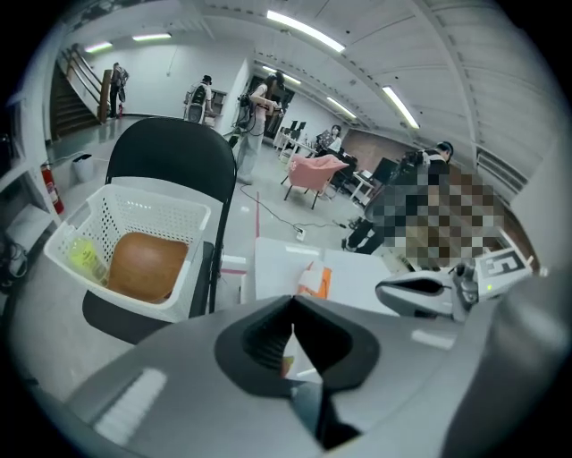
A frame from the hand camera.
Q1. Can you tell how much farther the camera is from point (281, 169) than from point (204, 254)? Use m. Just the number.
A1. 2.62

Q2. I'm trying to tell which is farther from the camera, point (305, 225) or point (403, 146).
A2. point (403, 146)

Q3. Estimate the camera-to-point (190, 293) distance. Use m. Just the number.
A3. 0.28

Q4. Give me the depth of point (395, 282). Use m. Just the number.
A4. 0.15

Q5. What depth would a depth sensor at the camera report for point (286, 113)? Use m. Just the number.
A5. 4.39

